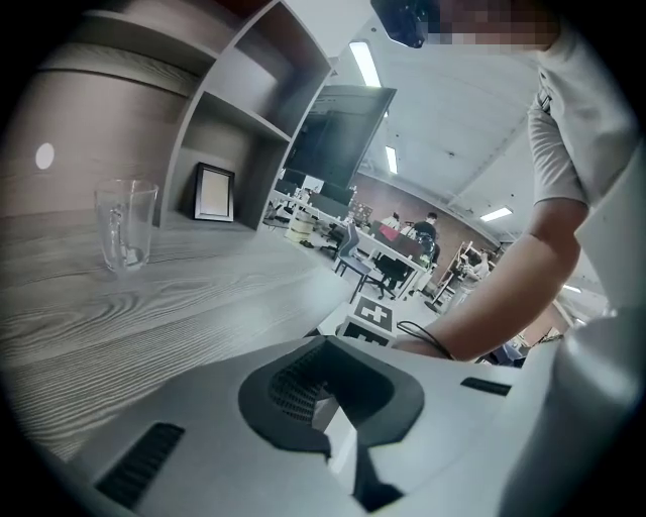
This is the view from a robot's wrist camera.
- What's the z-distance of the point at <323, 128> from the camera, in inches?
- It's about 29.8 in away.
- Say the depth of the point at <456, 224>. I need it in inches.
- 135.7 in.
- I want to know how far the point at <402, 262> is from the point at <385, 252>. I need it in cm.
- Around 33.6 cm, point to point.
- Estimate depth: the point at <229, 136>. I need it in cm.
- That's 30.8 cm.
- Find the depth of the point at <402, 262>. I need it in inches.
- About 86.2 in.
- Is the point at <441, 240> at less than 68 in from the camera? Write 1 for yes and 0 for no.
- 0
